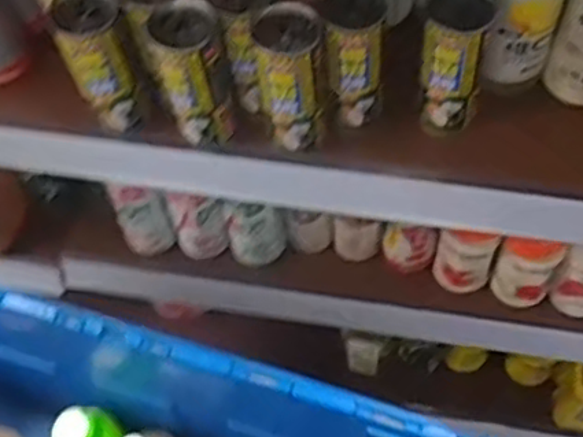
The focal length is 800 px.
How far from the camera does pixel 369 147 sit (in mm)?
691

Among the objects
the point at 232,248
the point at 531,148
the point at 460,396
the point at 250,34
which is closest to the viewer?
the point at 250,34

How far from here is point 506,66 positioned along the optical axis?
2.218 feet

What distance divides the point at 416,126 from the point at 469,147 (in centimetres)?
4.9

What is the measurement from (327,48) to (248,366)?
9.87 inches

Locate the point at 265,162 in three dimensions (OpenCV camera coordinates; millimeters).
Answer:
(-22, -49, 699)

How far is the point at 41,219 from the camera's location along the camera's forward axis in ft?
3.349

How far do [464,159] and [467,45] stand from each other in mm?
118

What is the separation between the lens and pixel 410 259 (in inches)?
36.27

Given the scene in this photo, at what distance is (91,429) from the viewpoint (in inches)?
29.09

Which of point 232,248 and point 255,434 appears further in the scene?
point 232,248

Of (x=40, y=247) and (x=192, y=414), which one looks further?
(x=40, y=247)

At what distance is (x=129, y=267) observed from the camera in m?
1.008

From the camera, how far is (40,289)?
1012mm

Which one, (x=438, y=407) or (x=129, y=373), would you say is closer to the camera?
(x=129, y=373)

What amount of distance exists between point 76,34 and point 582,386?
0.731m

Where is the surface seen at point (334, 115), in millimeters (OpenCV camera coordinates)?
(36, -87, 683)

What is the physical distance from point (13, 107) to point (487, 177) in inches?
17.72

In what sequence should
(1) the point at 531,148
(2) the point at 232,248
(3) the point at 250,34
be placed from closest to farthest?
(3) the point at 250,34 → (1) the point at 531,148 → (2) the point at 232,248

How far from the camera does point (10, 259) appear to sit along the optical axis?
1005mm

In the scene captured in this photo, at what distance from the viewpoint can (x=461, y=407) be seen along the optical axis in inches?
45.38

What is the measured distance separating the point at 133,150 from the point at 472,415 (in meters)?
0.695

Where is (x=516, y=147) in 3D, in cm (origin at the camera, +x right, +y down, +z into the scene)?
(19.3, -6.1, 68.3)
